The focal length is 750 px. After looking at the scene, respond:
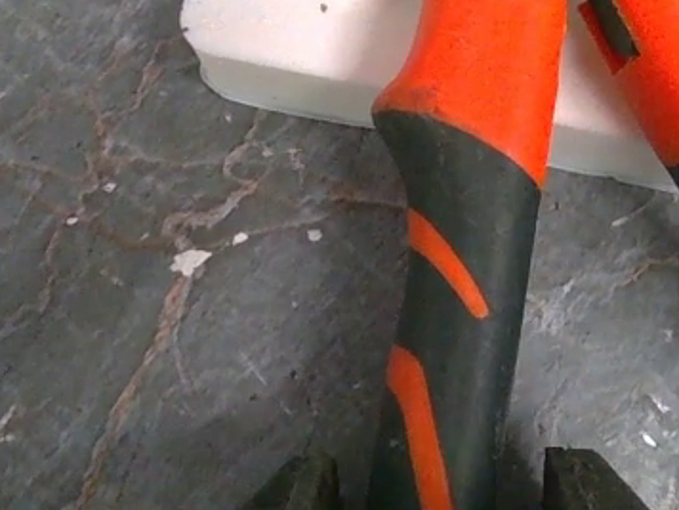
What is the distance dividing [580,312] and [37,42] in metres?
0.087

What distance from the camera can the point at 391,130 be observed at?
84 mm

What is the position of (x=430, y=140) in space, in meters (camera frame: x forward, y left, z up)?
(0.079, -0.010, 0.012)

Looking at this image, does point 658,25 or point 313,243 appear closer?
point 658,25

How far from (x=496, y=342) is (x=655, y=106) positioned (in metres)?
0.033

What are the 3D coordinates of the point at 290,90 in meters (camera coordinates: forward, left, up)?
(0.102, 0.006, 0.022)

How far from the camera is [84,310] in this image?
0.106m

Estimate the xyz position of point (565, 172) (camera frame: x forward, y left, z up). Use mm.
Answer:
(106, -33, 12)

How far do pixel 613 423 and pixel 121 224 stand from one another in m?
0.074

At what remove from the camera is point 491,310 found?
3.05 inches

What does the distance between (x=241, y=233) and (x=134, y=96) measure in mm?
26

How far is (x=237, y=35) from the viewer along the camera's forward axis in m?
0.098

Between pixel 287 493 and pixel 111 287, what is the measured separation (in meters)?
0.042

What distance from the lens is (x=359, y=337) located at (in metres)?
0.103

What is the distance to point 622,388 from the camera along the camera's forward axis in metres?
0.099

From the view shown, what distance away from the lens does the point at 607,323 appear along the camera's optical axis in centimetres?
10.1

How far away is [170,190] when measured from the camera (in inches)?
4.29

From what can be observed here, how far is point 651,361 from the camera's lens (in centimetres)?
9.9

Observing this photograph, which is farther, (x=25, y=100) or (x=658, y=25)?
(x=25, y=100)

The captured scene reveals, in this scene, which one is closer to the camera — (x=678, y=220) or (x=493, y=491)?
(x=493, y=491)

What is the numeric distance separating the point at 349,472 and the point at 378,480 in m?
0.021
